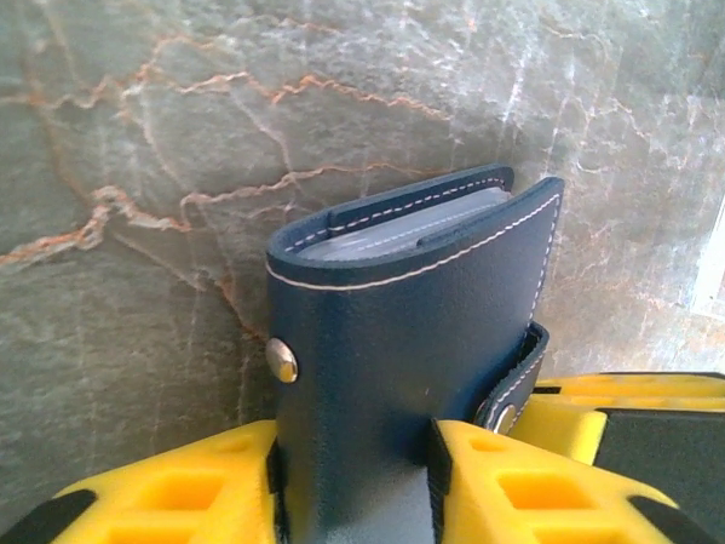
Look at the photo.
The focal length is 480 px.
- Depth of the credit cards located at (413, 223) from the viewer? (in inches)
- about 3.5 in
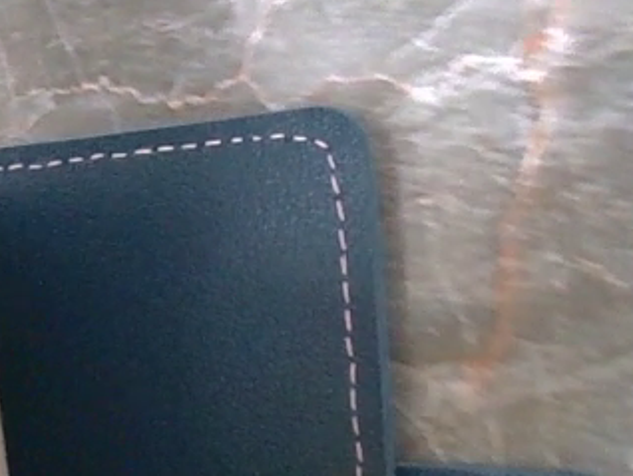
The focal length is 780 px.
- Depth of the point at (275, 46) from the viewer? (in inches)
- about 3.6 in
